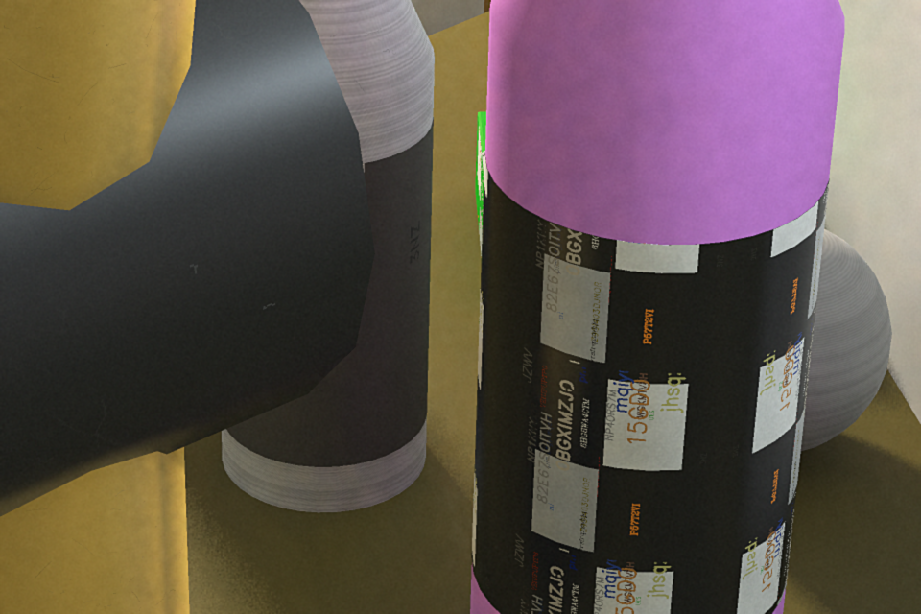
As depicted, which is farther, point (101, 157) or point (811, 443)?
point (811, 443)

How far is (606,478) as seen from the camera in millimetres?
605

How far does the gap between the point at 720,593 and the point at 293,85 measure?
19.5 cm

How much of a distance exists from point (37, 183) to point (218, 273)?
0.134ft

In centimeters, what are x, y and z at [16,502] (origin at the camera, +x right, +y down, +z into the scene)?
(-7.8, 3.4, 48.3)

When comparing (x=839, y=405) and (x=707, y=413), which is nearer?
(x=707, y=413)

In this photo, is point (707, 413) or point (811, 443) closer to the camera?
point (707, 413)

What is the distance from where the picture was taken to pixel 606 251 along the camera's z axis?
0.576m

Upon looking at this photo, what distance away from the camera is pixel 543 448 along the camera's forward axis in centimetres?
60.9

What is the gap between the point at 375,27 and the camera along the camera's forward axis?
684 mm

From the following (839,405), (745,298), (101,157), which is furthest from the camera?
(839,405)

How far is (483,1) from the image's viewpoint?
2.571 meters

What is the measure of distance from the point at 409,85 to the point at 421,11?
1834mm

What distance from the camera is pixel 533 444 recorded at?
610 millimetres

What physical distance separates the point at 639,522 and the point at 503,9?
11.9 centimetres

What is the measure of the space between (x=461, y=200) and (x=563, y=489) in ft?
0.982

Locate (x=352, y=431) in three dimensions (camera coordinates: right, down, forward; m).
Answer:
(-0.029, 0.033, 0.733)

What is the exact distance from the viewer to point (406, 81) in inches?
27.18

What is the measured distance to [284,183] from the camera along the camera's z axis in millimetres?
483

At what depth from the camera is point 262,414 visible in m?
0.734

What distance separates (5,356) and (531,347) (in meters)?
0.172

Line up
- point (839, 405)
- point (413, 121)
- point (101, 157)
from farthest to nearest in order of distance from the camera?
point (839, 405) → point (413, 121) → point (101, 157)

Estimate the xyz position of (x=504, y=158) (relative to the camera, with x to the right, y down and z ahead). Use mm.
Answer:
(9, -32, 587)
